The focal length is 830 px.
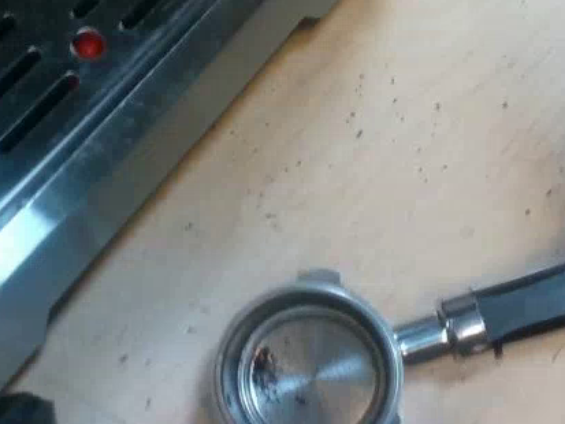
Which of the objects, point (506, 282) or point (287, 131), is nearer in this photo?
point (506, 282)

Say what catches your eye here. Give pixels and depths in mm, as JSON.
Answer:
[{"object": "wooden table", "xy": [504, 69], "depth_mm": 356}, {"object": "portafilter", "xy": [309, 376], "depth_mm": 287}, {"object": "dark handle", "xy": [545, 294], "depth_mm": 290}]

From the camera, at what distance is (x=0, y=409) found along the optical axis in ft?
0.355

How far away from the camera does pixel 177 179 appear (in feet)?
1.050

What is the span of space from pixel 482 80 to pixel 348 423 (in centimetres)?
15.9

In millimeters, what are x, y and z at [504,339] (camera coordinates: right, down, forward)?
(78, 45, 289)

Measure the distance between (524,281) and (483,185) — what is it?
50mm

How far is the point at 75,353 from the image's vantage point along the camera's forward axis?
0.938ft

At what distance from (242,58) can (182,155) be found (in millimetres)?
42

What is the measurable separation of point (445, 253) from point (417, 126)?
0.188 ft

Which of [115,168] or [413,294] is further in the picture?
[413,294]

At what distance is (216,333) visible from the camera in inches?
11.54

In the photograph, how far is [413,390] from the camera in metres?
0.289

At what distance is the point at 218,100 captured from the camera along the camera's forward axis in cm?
30.8

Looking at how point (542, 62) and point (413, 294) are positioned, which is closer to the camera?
point (413, 294)

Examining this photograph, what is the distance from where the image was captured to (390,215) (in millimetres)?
320

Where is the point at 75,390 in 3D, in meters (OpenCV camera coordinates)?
(-0.070, 0.060, 0.280)

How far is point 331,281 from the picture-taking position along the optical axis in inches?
12.03
